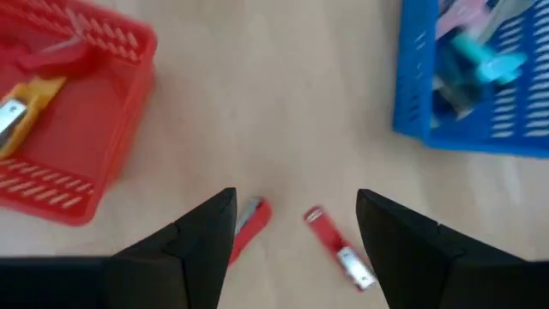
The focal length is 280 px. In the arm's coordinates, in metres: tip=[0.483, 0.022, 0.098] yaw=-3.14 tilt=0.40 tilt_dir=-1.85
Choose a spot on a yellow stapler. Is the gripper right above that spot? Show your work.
Yellow stapler: pixel (21, 108)
Spot straight below the gripper: (270, 182)
Error right in the picture: about -0.161 m
Error up in the picture: about 0.048 m
Picture right, in the arm's axes = (cos(yaw), sin(yaw)) = (cos(-3.14), sin(-3.14)) = (-1.000, -0.002)
Picture up, in the arm's axes = (-sin(yaw), cos(yaw)) = (0.002, -1.000)
Move = error right * picture right + error up * picture up = -0.161 * (-1.000, -0.002) + 0.048 * (0.002, -1.000) = (0.161, -0.048) m
Goal = tip + move = (0.483, 0.022) + (0.161, -0.048) = (0.644, -0.026) m
Distance to move = sqrt(0.161^2 + (-0.048)^2) = 0.168 m
Lined up (within 0.02 m)? 0.168 >= 0.02, so no
